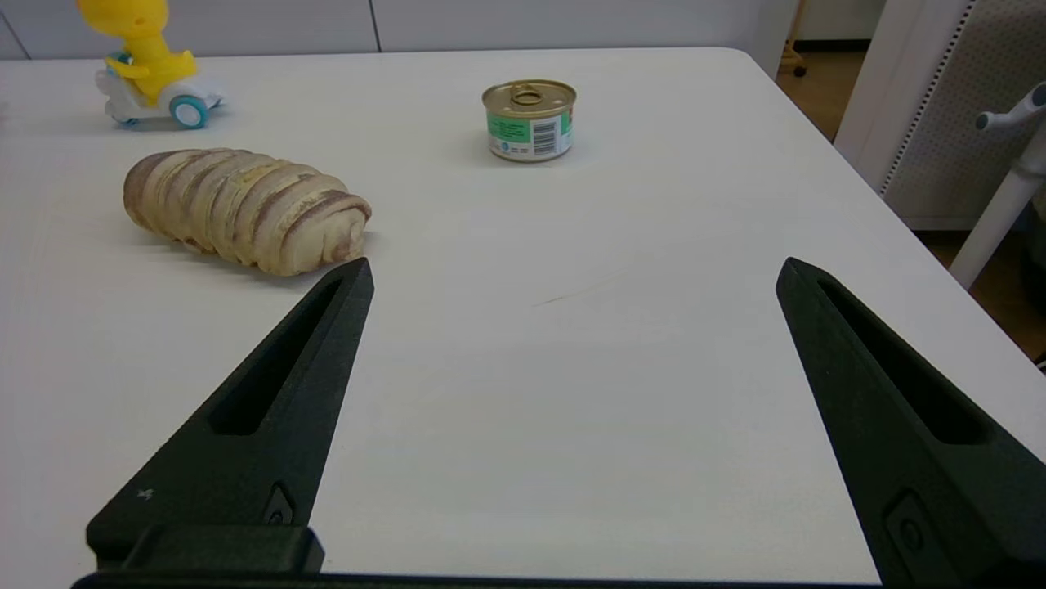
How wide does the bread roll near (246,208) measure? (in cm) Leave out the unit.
6.7
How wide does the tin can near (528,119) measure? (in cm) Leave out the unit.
6.3
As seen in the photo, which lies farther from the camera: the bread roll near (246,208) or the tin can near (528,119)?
tin can
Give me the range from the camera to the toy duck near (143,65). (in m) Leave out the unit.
0.422
